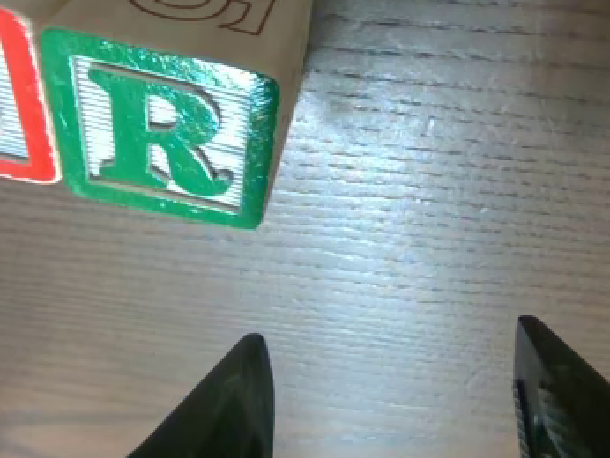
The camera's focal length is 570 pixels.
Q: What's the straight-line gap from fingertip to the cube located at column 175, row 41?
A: 6.0 centimeters.
